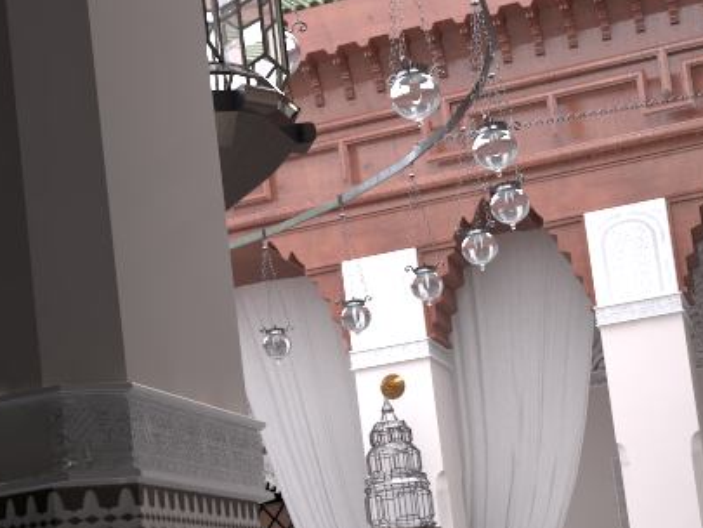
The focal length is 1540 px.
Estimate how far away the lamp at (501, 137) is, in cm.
307.7
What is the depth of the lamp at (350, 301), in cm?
392.8
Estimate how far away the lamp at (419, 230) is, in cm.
367.2
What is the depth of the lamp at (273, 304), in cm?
414.9
